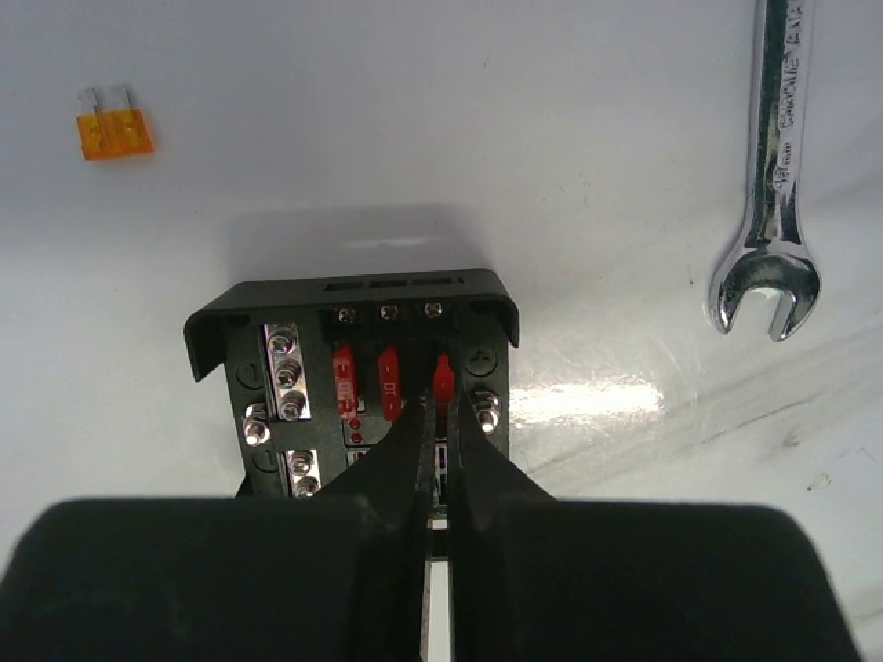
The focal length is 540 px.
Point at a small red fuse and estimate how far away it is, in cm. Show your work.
Position in the image: (345, 364)
Edge pixels: (341, 348), (350, 419)
Apparent size = sqrt((350 - 341)**2 + (419 - 348)**2) = 72 px
Physical size ~ 2.1 cm
Distance = focal length * physical size / apparent size = 540 * 2.1 / 72 = 15.8 cm
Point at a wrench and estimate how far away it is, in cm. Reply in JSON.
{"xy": [770, 258], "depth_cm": 16.6}
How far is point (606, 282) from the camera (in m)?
0.173
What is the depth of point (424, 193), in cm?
16.3
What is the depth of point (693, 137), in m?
0.159
